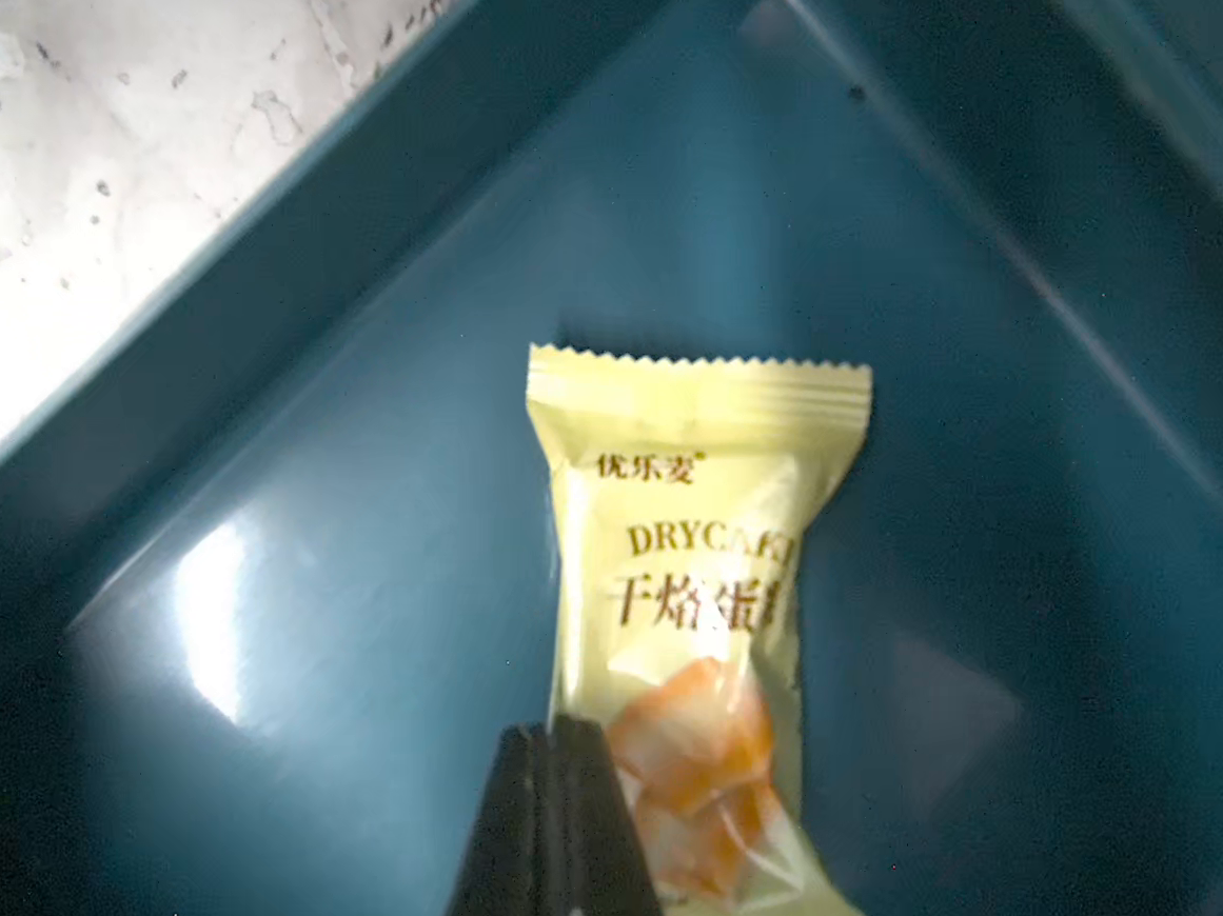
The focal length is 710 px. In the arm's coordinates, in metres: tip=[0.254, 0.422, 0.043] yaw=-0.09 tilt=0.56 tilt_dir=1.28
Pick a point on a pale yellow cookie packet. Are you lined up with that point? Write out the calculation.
Pale yellow cookie packet: at (696, 456)
Spot straight below the gripper: (513, 702)
Gap right in the picture ≈ 0.026 m
Gap up in the picture ≈ 0.041 m
Picture right, in the arm's axes = (cos(yaw), sin(yaw)) = (cos(-0.09), sin(-0.09)) = (0.996, -0.090)
Picture up, in the arm's axes = (-sin(yaw), cos(yaw)) = (0.090, 0.996)
Move = gap right × picture right + gap up × picture up = 0.026 × (0.996, -0.090) + 0.041 × (0.090, 0.996) = (0.030, 0.038) m
Goal = tip + move = (0.254, 0.422) + (0.030, 0.038) = (0.284, 0.460) m
Length of the move = √(0.030² + 0.038²) = 0.048 m
Lined up (within 0.02 m)? 0.048 ≥ 0.02, so no
